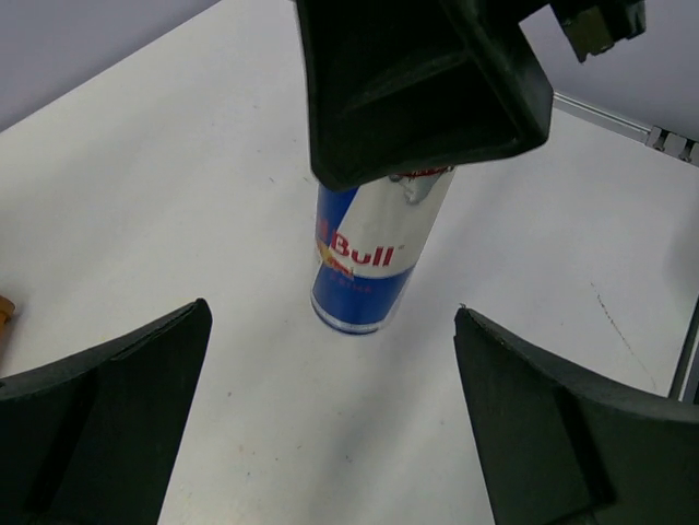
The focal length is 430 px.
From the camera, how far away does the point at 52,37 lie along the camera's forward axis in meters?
0.48

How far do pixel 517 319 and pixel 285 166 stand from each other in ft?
0.90

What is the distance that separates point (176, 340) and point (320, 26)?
91mm

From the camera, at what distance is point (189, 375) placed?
132mm

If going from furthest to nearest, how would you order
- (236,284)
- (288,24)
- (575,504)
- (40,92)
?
1. (288,24)
2. (40,92)
3. (236,284)
4. (575,504)

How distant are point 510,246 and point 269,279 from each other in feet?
0.75

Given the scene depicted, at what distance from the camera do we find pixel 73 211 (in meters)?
0.42

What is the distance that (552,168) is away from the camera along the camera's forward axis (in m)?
0.46

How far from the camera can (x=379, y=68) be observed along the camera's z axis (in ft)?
0.33

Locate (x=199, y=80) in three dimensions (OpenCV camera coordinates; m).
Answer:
(-0.185, -0.230, 0.529)

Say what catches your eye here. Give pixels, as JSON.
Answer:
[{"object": "can", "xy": [371, 257]}]

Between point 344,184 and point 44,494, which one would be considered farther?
point 344,184

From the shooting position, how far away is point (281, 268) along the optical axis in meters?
0.39

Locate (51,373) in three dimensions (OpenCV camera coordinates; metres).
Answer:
(-0.060, 0.022, 0.085)

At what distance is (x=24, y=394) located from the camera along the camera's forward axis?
7.2 cm

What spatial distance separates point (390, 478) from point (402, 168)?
0.26 m

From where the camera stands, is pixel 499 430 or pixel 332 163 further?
pixel 332 163

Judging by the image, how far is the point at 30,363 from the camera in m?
0.34
